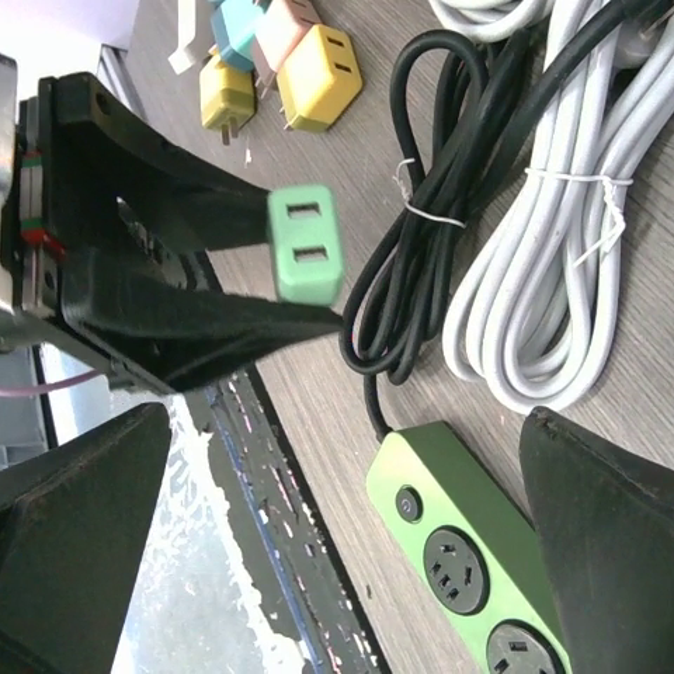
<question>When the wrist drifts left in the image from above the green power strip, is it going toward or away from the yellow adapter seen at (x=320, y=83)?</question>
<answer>Toward</answer>
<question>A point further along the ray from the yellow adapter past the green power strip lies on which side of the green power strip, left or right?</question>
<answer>Right</answer>
